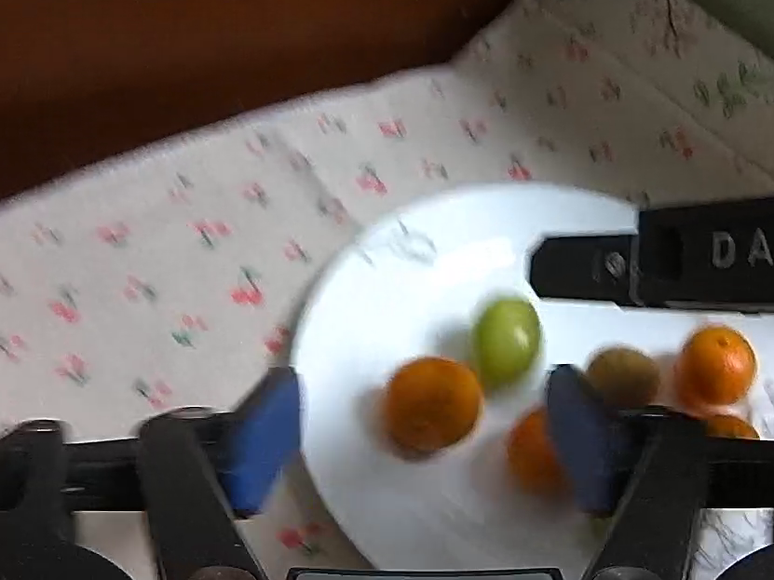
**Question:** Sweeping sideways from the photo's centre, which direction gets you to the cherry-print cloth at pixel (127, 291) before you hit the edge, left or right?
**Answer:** left

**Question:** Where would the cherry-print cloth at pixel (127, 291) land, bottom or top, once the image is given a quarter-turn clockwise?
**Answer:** top

